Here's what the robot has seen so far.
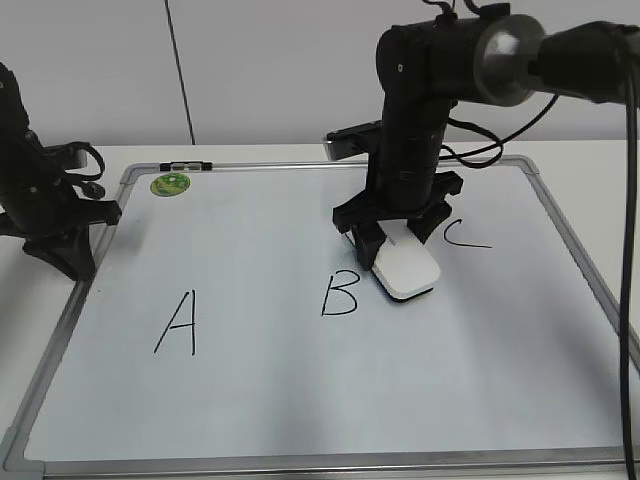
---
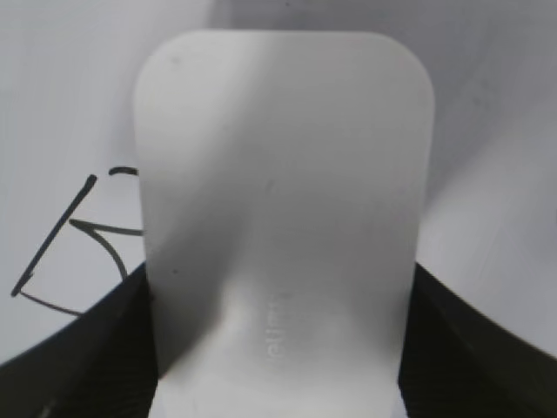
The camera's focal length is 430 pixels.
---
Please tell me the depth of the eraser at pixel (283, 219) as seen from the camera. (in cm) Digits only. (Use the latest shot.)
9.8

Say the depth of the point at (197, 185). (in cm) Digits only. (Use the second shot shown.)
9.6

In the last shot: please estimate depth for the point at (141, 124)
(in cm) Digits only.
9.3

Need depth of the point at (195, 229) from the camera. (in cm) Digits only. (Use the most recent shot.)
9.9

